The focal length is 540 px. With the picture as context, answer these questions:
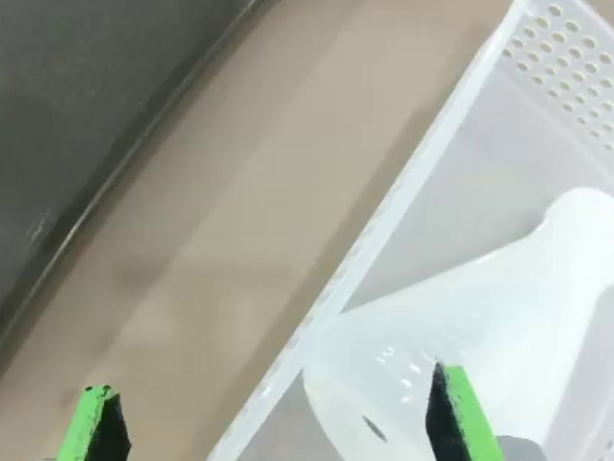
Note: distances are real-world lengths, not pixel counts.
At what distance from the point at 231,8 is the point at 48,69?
9.7 cm

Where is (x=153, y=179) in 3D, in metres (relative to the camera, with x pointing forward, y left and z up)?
(0.248, 0.072, 0.025)

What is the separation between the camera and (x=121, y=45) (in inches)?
9.77

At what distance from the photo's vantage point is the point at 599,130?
0.284 m

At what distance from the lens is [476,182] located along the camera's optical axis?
280 mm

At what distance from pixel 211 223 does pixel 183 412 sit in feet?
0.295

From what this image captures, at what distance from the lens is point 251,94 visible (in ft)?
0.864

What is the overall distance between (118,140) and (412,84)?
0.511 ft

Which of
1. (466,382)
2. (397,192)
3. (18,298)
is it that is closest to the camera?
(466,382)

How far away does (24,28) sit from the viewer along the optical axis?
0.239m

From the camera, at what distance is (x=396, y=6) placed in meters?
0.289

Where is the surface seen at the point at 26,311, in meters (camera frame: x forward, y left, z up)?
(0.221, 0.128, -0.036)

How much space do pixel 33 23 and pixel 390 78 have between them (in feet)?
0.625

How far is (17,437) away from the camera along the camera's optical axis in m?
0.217

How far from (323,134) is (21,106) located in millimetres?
151

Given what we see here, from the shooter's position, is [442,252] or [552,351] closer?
[552,351]

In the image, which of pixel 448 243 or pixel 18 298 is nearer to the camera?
pixel 18 298

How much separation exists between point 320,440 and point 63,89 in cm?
21.2

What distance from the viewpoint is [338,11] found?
28.0 cm

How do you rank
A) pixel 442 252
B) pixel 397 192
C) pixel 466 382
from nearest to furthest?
pixel 466 382, pixel 397 192, pixel 442 252

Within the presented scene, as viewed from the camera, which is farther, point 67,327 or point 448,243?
point 448,243

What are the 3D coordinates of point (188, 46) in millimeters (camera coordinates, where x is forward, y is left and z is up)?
(255, 58, 92)

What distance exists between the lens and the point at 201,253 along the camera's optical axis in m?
0.248
